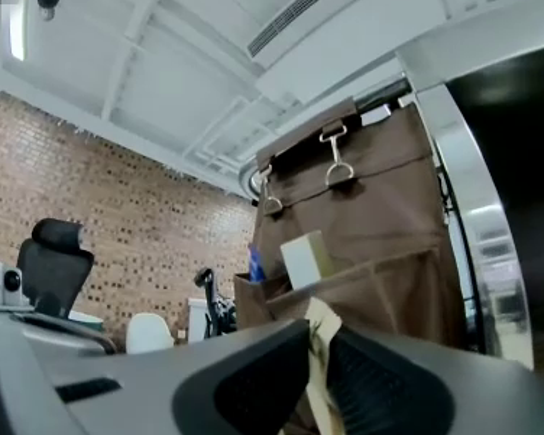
Please tell me the depth of the spot at pixel (185, 312) as seen from the camera.
1. 12.50 m 2. 2.65 m 3. 4.44 m 4. 7.45 m
Answer: 2. 2.65 m
Estimate, in the real 3D scene, the distance from the spot at pixel (246, 113) to the spot at pixel (187, 190).
1. 4.32 m 2. 2.41 m 3. 0.75 m 4. 1.35 m
Answer: 4. 1.35 m
How far into the scene is the spot at pixel (246, 113), counting from the camera?
1. 1.32 m 2. 2.38 m
Answer: 2. 2.38 m
What is the depth value of the spot at pixel (482, 233)?
1. 0.09 m 2. 0.04 m
Answer: 1. 0.09 m
What's the depth of the spot at pixel (307, 162) in this frame?
1. 0.13 m 2. 0.26 m 3. 0.07 m 4. 0.03 m
Answer: 2. 0.26 m
